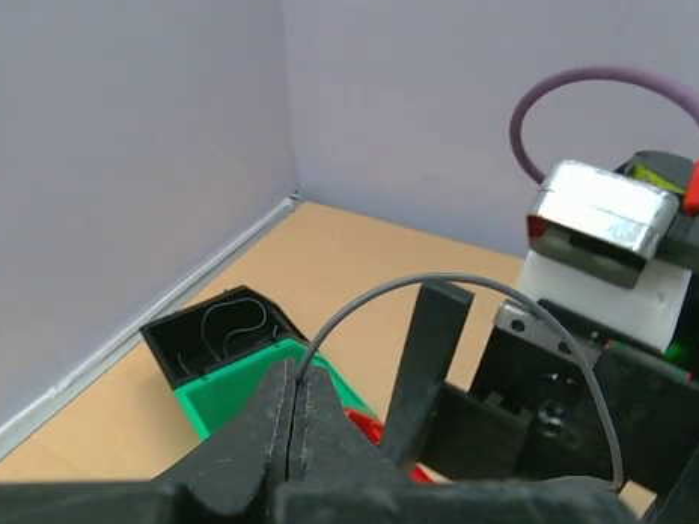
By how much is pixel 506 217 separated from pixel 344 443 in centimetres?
86.8

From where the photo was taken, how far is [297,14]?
0.92 m

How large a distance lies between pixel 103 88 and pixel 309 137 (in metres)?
0.41

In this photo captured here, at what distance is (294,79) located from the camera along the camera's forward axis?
988mm

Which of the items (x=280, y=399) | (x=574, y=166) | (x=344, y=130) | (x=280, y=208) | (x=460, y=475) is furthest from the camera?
(x=280, y=208)

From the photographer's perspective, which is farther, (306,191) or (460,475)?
(306,191)

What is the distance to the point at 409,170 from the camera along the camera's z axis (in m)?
0.97

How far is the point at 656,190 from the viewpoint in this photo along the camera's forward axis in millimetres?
201

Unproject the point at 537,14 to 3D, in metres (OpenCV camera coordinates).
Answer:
(0.231, -0.304, 0.760)

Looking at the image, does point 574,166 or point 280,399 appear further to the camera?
point 574,166

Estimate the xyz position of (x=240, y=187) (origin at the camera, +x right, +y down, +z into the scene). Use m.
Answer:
(-0.177, -0.119, 0.960)

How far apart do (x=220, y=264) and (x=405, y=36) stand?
434 millimetres

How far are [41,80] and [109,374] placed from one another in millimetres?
354

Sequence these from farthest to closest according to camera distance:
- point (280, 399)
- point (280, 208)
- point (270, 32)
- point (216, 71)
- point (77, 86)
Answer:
point (280, 208), point (270, 32), point (216, 71), point (77, 86), point (280, 399)

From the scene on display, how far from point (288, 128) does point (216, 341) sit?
0.45m

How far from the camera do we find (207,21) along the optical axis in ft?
2.63

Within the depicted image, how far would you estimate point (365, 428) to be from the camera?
607 mm

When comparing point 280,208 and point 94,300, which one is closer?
point 94,300

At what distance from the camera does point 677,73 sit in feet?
2.35

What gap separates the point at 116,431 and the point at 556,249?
590mm

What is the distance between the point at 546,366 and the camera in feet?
0.81

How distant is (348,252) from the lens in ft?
3.08

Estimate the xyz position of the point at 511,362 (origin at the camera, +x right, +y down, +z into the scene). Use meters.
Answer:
(0.070, 0.043, 0.254)
